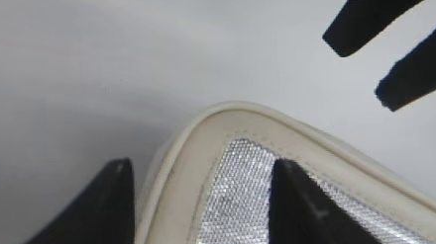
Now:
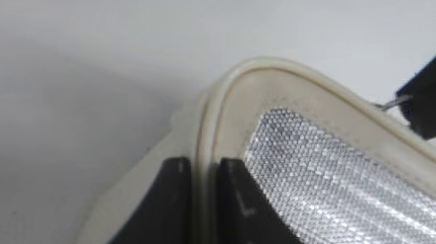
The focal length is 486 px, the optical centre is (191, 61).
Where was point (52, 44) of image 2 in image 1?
[65, 109]
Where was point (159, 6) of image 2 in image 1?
[151, 61]
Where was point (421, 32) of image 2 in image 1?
[397, 43]
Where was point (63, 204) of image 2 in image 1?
hidden
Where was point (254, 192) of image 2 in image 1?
on the gripper
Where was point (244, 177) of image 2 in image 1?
on the gripper
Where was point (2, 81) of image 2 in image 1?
[28, 147]
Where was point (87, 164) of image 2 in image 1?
hidden
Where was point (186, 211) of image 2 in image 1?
on the gripper
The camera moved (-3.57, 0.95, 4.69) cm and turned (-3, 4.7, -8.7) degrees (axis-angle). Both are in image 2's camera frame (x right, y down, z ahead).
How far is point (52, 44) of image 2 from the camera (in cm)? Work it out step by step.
Same point in image 1: (65, 109)
Lens distortion: small
With the camera's turn undone = (65, 109) rotated by (3, -4.7, 8.7) degrees = (18, 61)
Shift in x = 18 - 52 = -34 px
Pixels from centre = 18 - 191 = -173 px
Depth = (focal length * move right - pixels from centre * move ahead) / shift = (486 * (-3.57) - (-173) * 4.69) / (-34) = (-1735.02 - (-811.37)) / (-34) = -923.65 / (-34) = 27.2 cm
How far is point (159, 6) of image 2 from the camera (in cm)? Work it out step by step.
Same point in image 1: (151, 61)
Lens distortion: small
With the camera's turn undone = (151, 61) rotated by (3, -4.7, 8.7) degrees = (113, 26)
Shift in x = 113 - 159 = -46 px
Pixels from centre = 113 - 191 = -78 px
Depth = (focal length * move right - pixels from centre * move ahead) / shift = (486 * (-3.57) - (-78) * 4.69) / (-46) = (-1735.02 - (-365.82)) / (-46) = -1369.2 / (-46) = 29.8 cm
